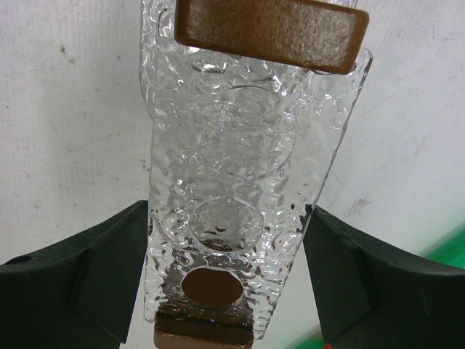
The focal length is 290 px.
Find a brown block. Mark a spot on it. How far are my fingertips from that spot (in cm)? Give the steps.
Where the fingertips would meet: at (225, 209), depth ≈ 14.9 cm
Brown block: at (175, 334), depth ≈ 15.6 cm
Ahead = object depth − fingertip depth = 15.6 − 14.9 = 0.7 cm
Right of the fingertips ≈ -2.8 cm
Down from the fingertips ≈ 7.0 cm
Total distance = √(ahead² + right² + down²) = √(0.7² + (-2.8)² + 7.0²) = 7.6 cm
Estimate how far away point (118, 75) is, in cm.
16.4
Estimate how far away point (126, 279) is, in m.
0.11
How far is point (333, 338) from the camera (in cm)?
10.3
